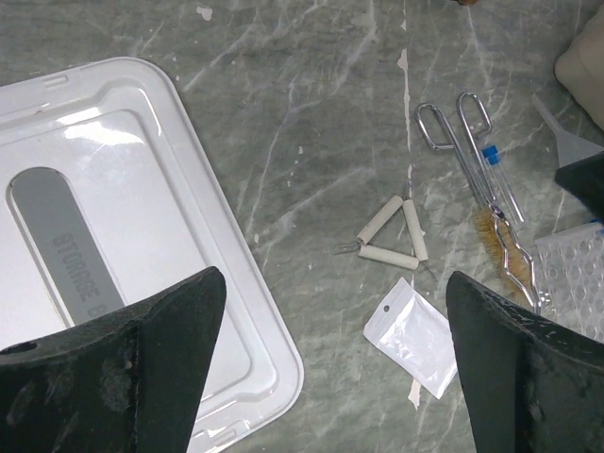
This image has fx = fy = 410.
In this image, would the lid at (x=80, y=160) be right or left of the white packet? Answer: left
To get to the lid, does the white packet need to travel up or down in the frame? Answer: up
So if the arm pushes the gripper 8 centimeters forward, do the fingertips end up past the lid or not? Answer yes or no. Answer: no
